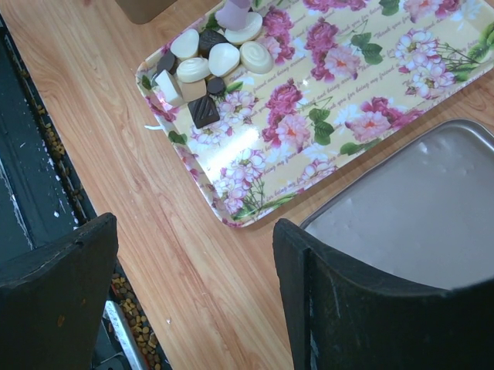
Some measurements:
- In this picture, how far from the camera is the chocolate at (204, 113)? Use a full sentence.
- Relative to the camera, the chocolate at (204, 113) sits at a depth of 33.4 cm.
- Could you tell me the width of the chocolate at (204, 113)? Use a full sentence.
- In reality, the chocolate at (204, 113) is 2.6 cm wide.
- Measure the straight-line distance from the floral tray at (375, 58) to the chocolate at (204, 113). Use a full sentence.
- The distance from the floral tray at (375, 58) to the chocolate at (204, 113) is 16.9 cm.
